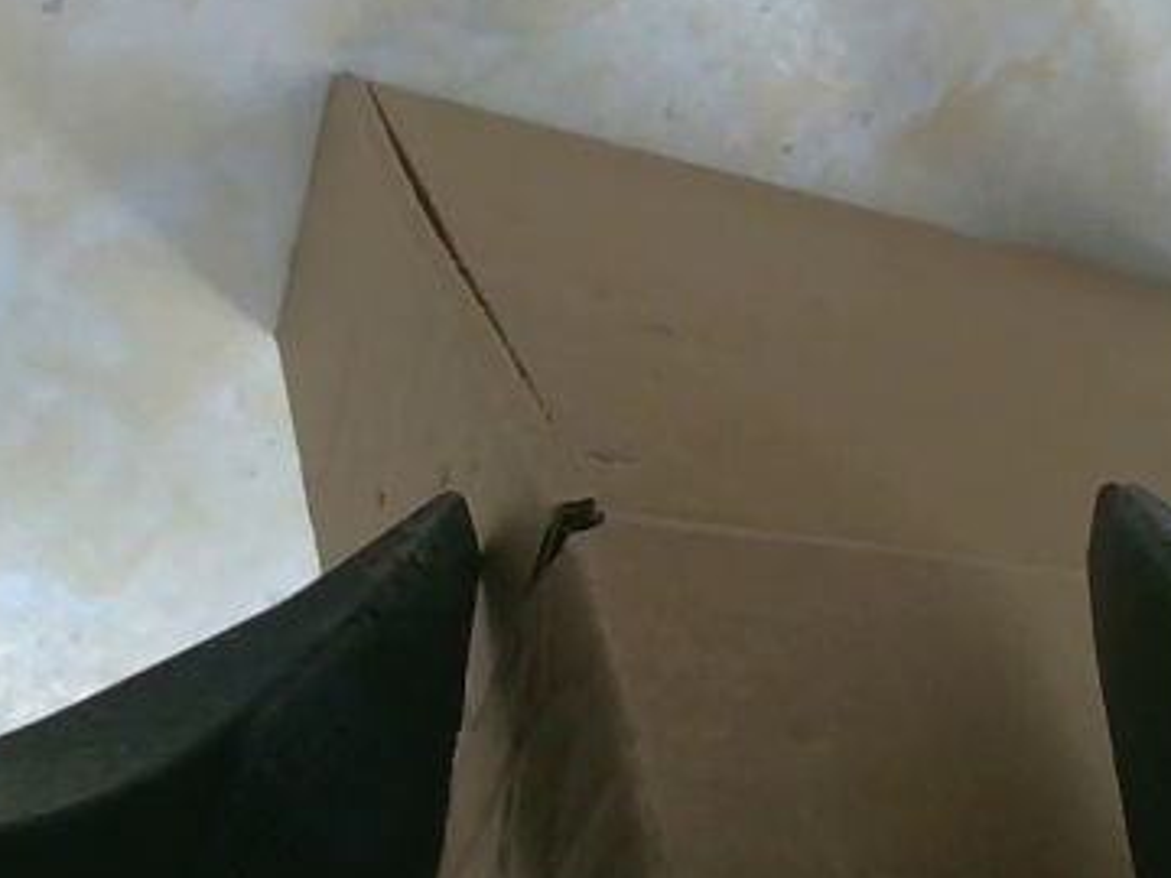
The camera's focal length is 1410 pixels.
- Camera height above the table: 12 in.
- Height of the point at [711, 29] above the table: 0 in.
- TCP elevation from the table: 7 in.
